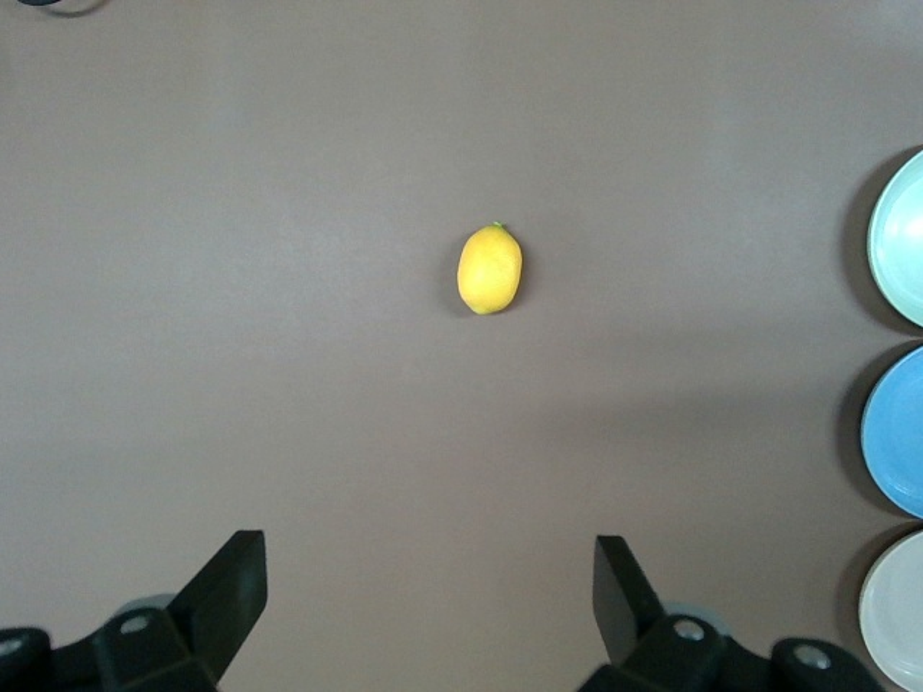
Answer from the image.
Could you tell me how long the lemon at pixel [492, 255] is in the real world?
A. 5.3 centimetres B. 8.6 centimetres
B
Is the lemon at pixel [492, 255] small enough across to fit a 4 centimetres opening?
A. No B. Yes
A
